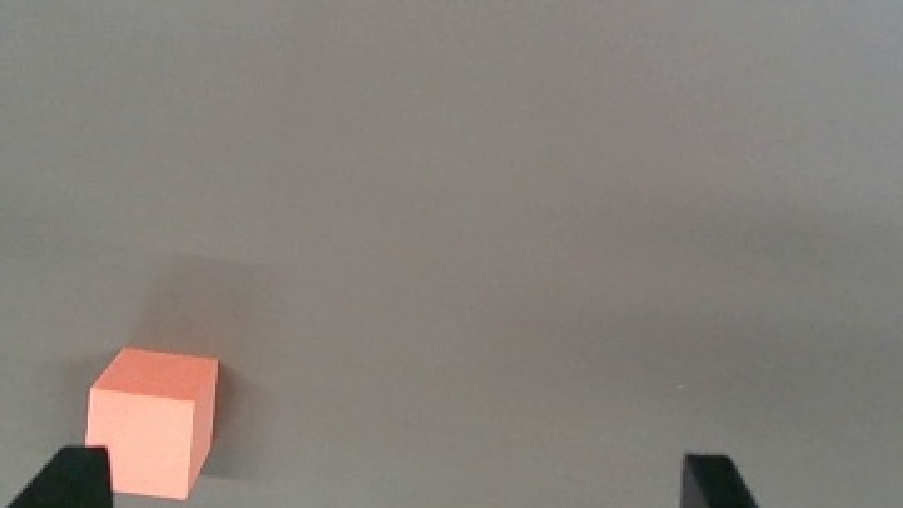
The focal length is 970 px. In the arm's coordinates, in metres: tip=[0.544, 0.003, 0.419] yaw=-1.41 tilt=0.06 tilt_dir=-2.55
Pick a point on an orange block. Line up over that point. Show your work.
Orange block: pixel (148, 416)
Going straight down, the gripper lands at: (426, 101)
Error right in the image: about -0.162 m
Error up in the image: about -0.170 m
Image right, in the arm's axes = (cos(yaw), sin(yaw)) = (cos(-1.41), sin(-1.41)) = (0.160, -0.987)
Image up, in the arm's axes = (-sin(yaw), cos(yaw)) = (0.987, 0.160)
Move = error right * image right + error up * image up = -0.162 * (0.160, -0.987) + (-0.170) * (0.987, 0.160) = (-0.194, 0.133) m
Target = tip + move = (0.544, 0.003) + (-0.194, 0.133) = (0.350, 0.136) m
Distance to move = sqrt((-0.194)^2 + 0.133^2) = 0.235 m
Lined up before moving (within 0.02 m)? 0.235 >= 0.02, so no
